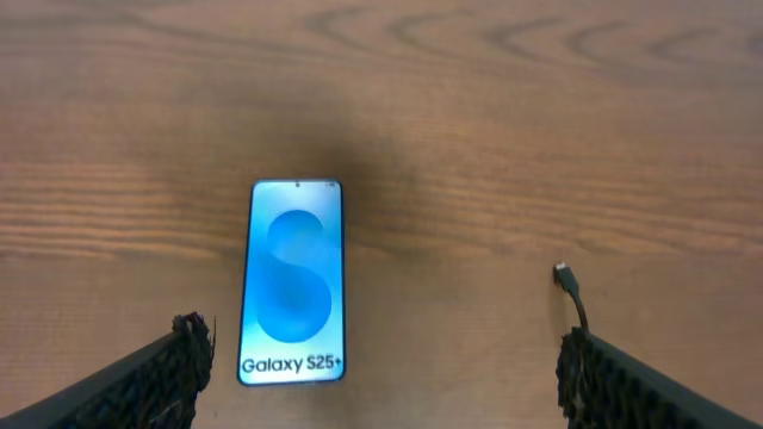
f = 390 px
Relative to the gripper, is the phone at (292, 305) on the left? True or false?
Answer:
true
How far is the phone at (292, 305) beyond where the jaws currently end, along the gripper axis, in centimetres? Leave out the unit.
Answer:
15.7
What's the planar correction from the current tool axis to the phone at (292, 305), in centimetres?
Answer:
6.7 left; 11.4 down
